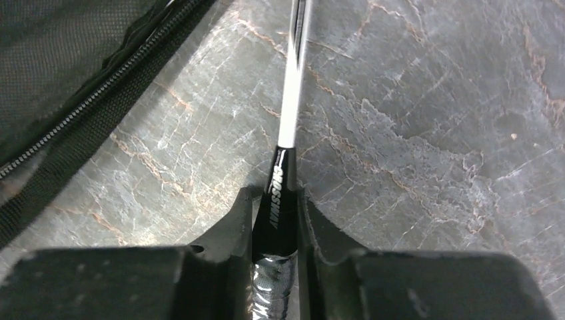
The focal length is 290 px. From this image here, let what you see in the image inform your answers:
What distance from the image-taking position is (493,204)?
0.494ft

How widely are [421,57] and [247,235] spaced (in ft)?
0.368

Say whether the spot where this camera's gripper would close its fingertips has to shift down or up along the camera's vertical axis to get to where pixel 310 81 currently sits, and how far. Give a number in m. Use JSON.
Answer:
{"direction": "up", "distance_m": 0.054}

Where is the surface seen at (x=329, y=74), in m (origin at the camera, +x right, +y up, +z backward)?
(0.023, 0.041, -0.136)

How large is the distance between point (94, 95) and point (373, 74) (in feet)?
0.444

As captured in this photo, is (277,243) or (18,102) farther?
(18,102)

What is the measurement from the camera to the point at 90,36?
13.4 centimetres

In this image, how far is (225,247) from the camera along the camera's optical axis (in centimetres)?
7.6

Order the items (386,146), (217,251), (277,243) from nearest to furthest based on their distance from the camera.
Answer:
(217,251)
(277,243)
(386,146)

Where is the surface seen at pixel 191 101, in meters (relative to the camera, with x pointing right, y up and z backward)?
(-0.044, 0.029, -0.141)

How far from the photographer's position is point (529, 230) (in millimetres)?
154

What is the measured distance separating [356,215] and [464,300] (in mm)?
128

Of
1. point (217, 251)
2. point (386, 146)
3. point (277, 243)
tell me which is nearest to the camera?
point (217, 251)

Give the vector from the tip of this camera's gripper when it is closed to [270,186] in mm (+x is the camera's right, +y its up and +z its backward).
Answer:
(-3, 5, 20)

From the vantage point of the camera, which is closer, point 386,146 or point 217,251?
point 217,251

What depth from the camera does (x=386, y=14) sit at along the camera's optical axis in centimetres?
12.8

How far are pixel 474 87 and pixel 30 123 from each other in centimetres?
22.1

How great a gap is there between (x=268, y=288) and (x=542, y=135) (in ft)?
0.495

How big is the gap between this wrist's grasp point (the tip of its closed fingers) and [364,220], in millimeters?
50

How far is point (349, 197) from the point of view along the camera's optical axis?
0.152 meters

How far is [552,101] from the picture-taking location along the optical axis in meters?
0.135

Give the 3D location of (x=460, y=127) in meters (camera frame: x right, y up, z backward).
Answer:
(0.088, 0.017, -0.140)

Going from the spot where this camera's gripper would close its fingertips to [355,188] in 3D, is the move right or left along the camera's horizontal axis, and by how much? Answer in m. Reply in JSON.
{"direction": "right", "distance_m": 0.041}

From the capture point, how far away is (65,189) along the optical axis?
0.515ft

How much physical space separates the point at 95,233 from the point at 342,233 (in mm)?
148

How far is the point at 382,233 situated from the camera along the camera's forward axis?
0.517 ft
